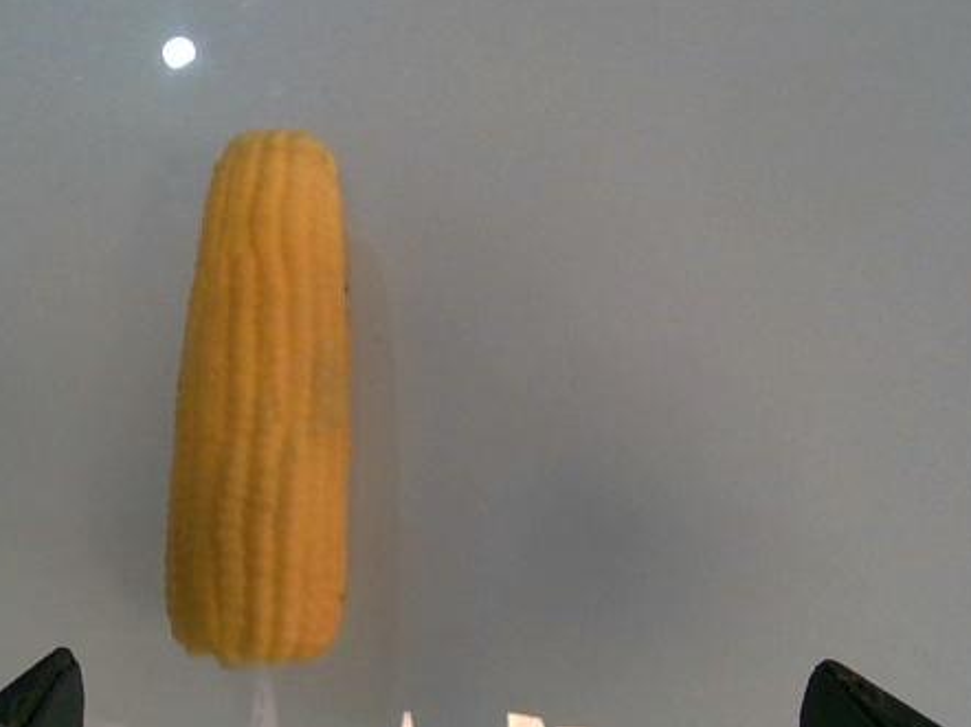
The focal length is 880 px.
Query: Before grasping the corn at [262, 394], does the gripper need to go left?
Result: yes
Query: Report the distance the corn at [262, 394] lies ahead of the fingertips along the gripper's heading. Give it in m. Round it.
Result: 0.14 meters
